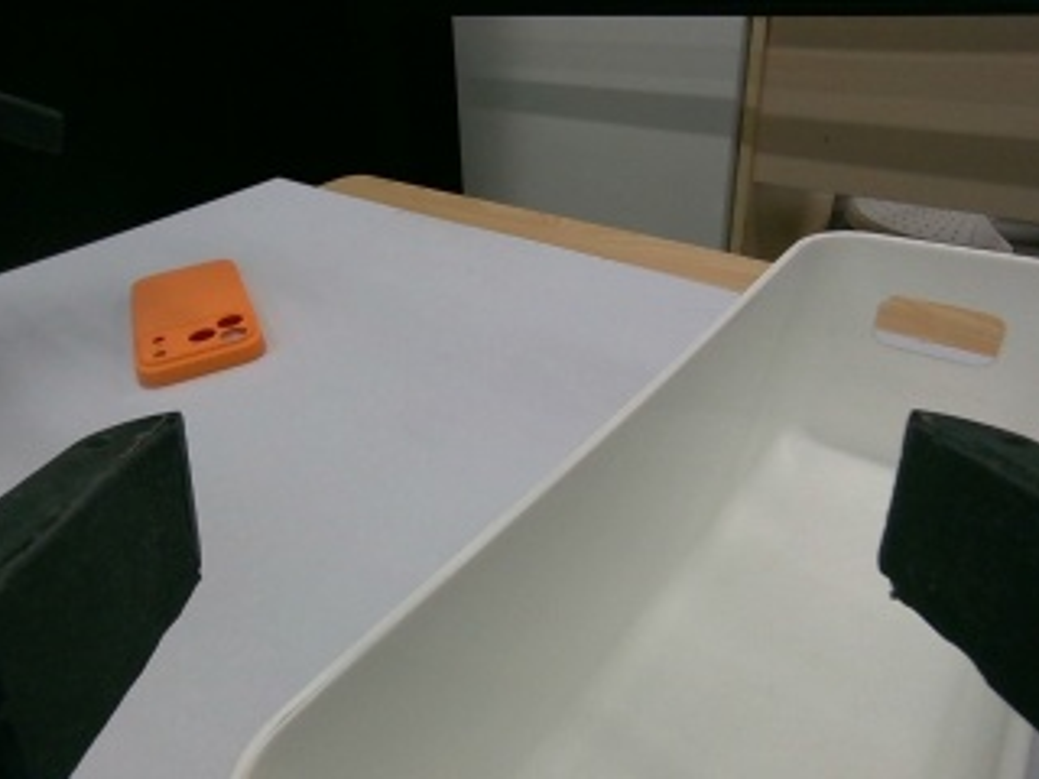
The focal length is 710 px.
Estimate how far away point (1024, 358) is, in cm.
24.5
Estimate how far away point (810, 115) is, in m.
1.325
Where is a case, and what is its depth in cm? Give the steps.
Pixel: (196, 322)
Edge pixels: (134, 336), (250, 307)
Apparent size = √((250 - 134)² + (336 - 307)²) = 120 px
Physical size ≈ 7.3 cm
Depth = focal length · physical size / apparent size = 710 · 7.3 / 120 = 43.2 cm
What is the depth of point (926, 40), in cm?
115.3
